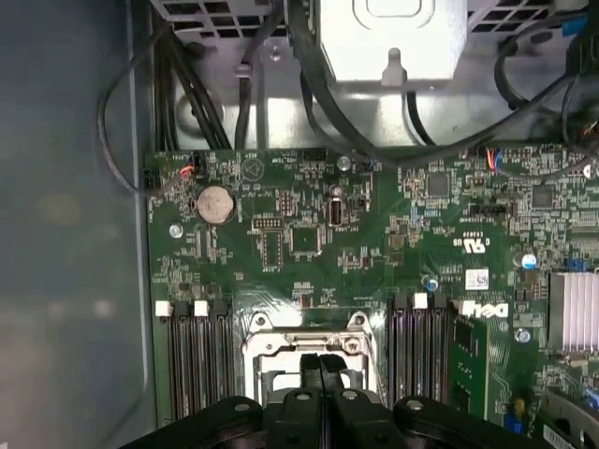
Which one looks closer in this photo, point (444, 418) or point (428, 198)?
point (444, 418)

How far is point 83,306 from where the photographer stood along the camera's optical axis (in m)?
0.152

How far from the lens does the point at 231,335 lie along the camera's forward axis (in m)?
0.210

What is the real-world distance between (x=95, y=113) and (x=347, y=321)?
16.3cm

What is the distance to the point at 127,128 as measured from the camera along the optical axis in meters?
0.192

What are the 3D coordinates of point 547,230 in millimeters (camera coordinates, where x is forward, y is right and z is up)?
(205, 139, -1)

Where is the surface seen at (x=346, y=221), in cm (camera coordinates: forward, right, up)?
(20.7, 2.7, 0.4)

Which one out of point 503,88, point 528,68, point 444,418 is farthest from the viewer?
point 528,68

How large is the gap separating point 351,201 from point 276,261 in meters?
0.053

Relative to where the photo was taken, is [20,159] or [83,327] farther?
[83,327]

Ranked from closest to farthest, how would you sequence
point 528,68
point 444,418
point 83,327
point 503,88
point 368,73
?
point 444,418
point 368,73
point 83,327
point 503,88
point 528,68

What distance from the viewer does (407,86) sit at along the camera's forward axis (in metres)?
0.128

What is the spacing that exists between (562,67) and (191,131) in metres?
0.219

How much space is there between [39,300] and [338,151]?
0.497 ft

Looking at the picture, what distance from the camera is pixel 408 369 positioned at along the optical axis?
20.9 centimetres

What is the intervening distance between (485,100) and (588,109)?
0.060 meters

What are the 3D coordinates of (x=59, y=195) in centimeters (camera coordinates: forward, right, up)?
(13.7, -8.8, 1.2)

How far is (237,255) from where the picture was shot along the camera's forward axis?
20.9cm

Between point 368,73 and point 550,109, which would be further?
point 550,109

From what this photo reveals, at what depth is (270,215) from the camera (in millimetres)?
207

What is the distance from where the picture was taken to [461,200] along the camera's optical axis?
0.205 metres

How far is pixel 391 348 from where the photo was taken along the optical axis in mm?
208

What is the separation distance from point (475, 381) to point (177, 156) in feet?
0.641
